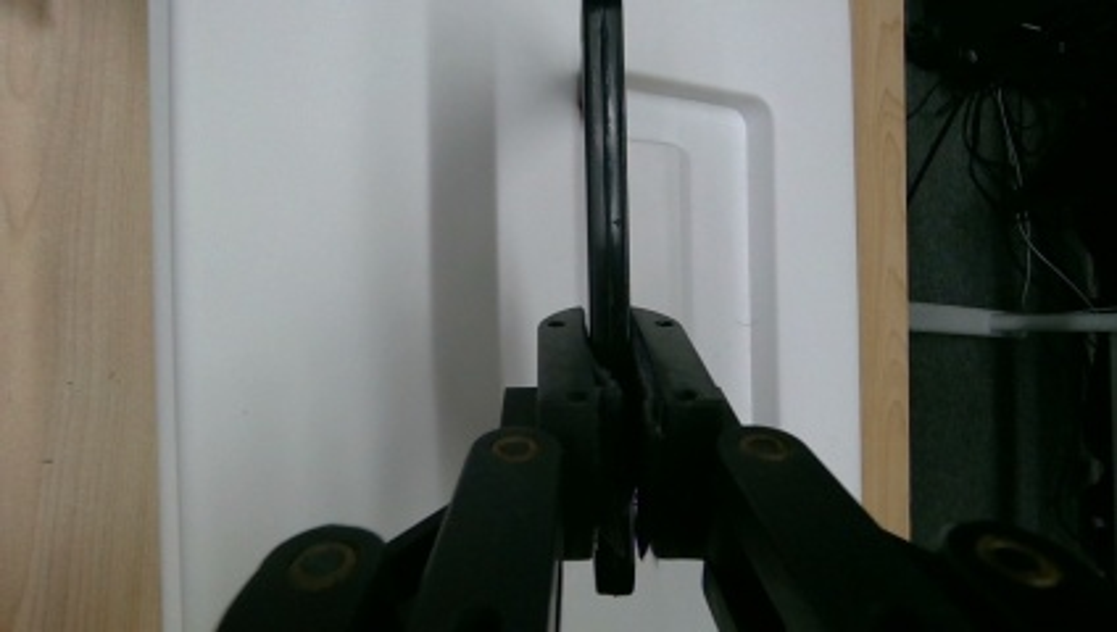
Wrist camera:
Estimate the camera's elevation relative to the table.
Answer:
10.5 inches.
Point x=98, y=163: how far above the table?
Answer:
0.0 inches.
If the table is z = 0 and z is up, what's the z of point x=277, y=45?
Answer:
1.5 inches.
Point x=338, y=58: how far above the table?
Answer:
1.6 inches.
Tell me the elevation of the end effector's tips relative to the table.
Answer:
6.6 inches.
